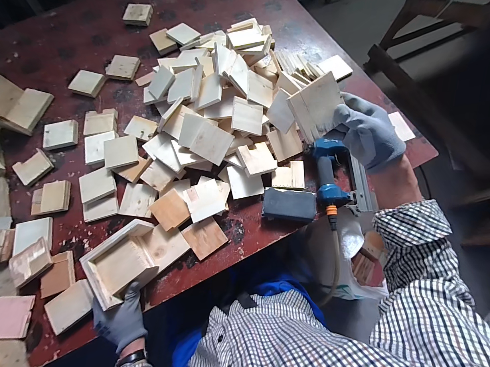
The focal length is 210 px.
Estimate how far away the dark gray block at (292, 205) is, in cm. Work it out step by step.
Endpoints: (262, 203), (316, 209)
Physical size ~ 14.5 cm
Size in pixels = sqrt((316 - 262)**2 + (209 - 203)**2) = 54 px
Depth = focal length * physical size / size in pixels = 210 * 14.5 / 54 = 56.4 cm
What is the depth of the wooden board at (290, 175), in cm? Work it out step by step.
Endpoints: (271, 176), (304, 176)
Physical size ~ 9.3 cm
Size in pixels = 304 - 271 = 33 px
Depth = focal length * physical size / size in pixels = 210 * 9.3 / 33 = 59.2 cm
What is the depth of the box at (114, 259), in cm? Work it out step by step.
Endpoints: (85, 274), (154, 226)
Physical size ~ 19.1 cm
Size in pixels = sqrt((154 - 85)**2 + (274 - 226)**2) = 84 px
Depth = focal length * physical size / size in pixels = 210 * 19.1 / 84 = 47.8 cm
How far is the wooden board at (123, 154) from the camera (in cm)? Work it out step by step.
Endpoints: (104, 152), (138, 152)
Physical size ~ 9.9 cm
Size in pixels = 138 - 104 = 34 px
Depth = focal length * physical size / size in pixels = 210 * 9.9 / 34 = 61.1 cm
